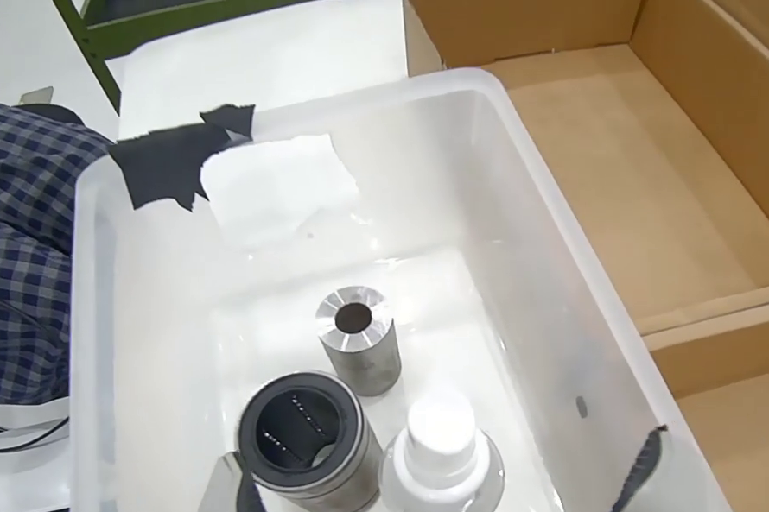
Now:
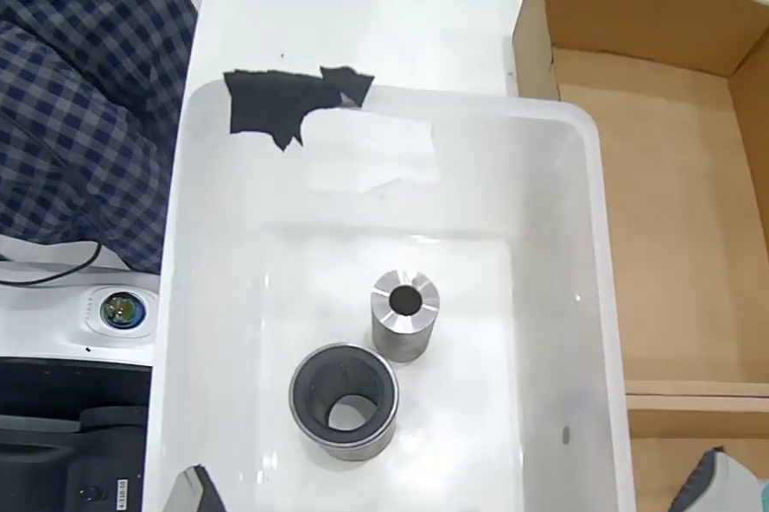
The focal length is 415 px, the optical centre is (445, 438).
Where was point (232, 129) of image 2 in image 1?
[135, 205]
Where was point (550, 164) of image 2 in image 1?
[468, 140]
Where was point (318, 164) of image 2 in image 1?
[236, 219]
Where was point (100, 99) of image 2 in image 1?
[57, 255]
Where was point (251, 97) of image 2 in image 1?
[140, 165]
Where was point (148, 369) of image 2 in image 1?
hidden
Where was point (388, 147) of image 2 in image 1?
[296, 175]
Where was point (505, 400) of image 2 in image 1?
[504, 403]
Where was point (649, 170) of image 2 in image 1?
[581, 141]
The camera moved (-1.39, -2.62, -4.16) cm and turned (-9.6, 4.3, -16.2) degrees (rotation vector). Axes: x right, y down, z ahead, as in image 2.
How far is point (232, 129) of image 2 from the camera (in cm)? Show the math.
Match in image 1: (135, 205)
Lens distortion: too large to triangulate
Depth by eye ~ 19.4 cm
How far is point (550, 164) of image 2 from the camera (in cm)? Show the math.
Match in image 1: (468, 140)
Lens distortion: too large to triangulate
Depth by eye ~ 22.3 cm
